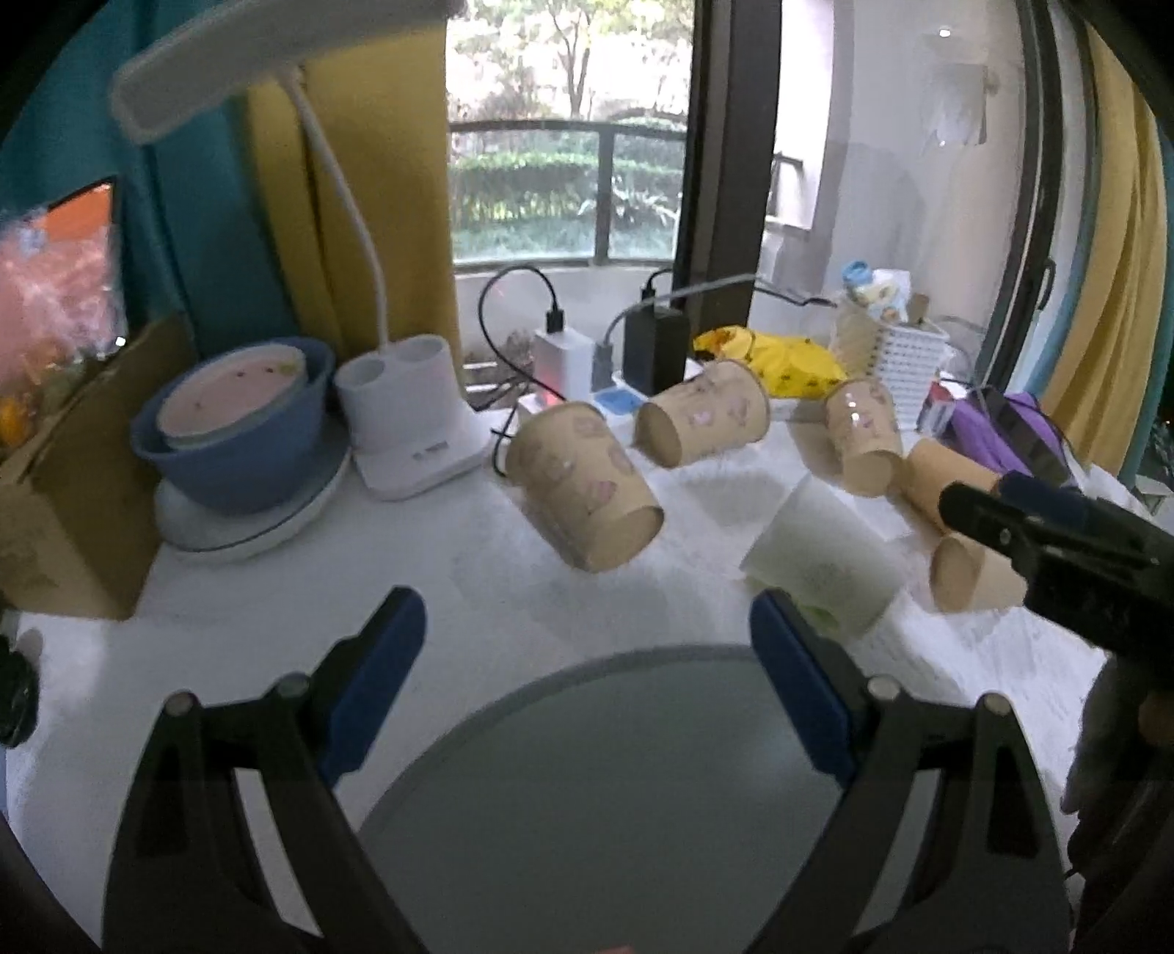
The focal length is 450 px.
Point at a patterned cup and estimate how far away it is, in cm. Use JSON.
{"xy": [584, 489], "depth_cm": 23.8}
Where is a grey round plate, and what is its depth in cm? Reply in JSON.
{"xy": [623, 793], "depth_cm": 15.7}
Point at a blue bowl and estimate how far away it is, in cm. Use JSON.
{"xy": [228, 434], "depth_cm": 19.4}
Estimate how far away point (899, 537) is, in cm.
28.2
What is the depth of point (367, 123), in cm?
19.7
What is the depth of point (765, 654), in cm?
9.9
